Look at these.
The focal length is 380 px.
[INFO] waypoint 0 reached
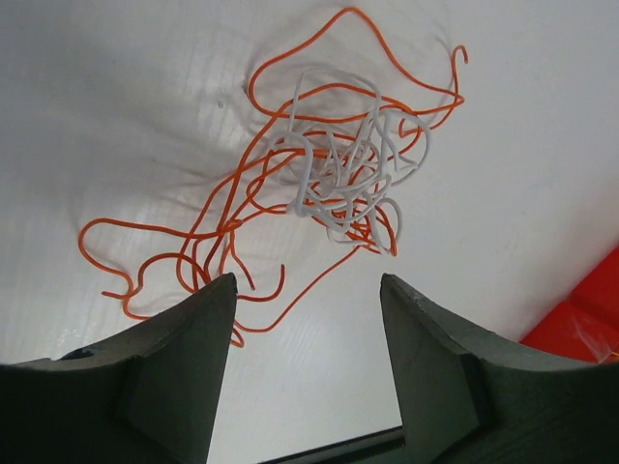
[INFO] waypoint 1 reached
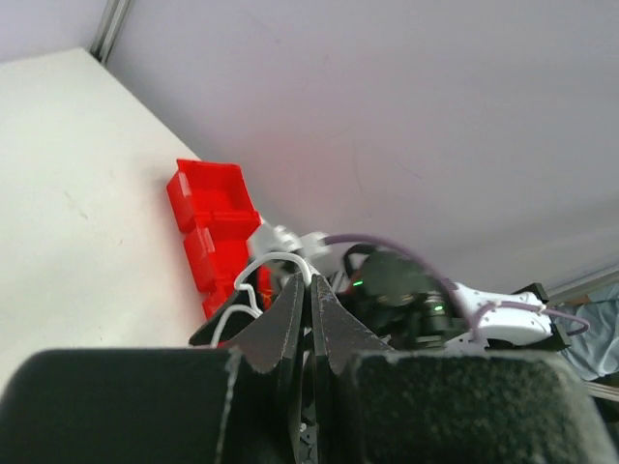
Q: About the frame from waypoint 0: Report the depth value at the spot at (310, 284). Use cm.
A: It's roughly 24.4 cm from the lens.
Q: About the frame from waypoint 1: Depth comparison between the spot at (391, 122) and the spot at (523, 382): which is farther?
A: I think the spot at (391, 122).
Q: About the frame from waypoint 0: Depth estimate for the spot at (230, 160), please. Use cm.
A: 17.9 cm or so.
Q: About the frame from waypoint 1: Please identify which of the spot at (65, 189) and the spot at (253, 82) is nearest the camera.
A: The spot at (65, 189) is in front.
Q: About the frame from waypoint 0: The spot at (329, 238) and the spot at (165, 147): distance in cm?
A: About 10.6 cm, straight-line.
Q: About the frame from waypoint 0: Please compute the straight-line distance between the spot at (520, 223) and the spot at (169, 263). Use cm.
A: About 31.5 cm.
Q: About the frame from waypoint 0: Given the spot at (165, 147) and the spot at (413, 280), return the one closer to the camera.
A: The spot at (165, 147) sits closer.
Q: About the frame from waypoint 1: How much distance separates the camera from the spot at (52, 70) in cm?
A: 69.3 cm or so.
